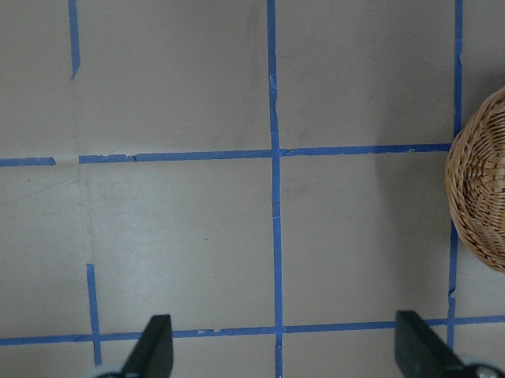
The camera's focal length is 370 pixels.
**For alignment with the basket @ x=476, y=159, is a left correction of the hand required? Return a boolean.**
False

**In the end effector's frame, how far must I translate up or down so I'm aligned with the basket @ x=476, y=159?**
Go 6.1 centimetres up.

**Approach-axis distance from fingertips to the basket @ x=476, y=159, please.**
Looks like 30.8 centimetres.

